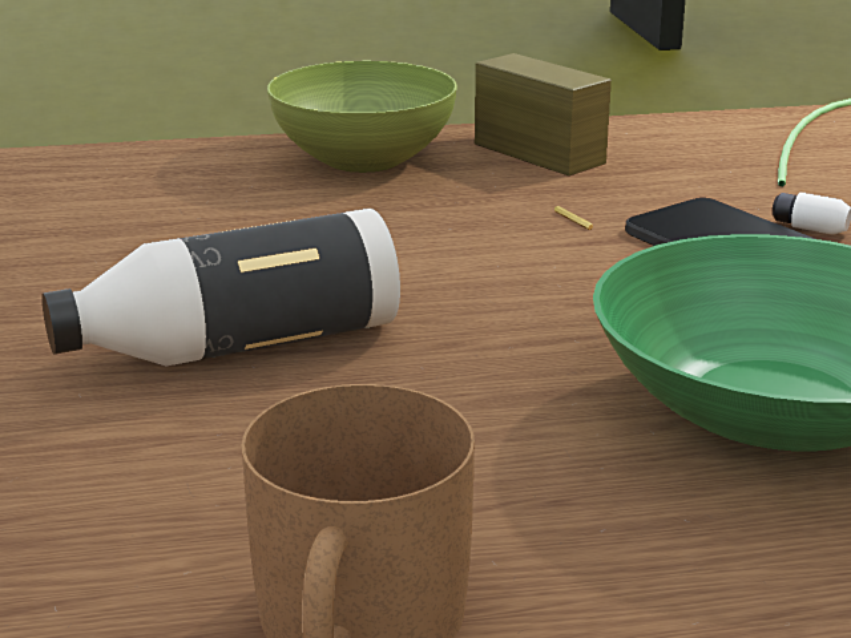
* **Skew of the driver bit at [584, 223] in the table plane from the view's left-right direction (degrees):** 60
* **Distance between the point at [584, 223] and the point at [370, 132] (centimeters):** 15.5
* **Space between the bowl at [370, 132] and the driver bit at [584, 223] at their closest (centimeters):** 10.6
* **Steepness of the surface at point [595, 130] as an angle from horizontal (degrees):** 90
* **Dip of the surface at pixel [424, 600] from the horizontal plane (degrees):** 88
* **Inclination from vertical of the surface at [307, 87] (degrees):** 16
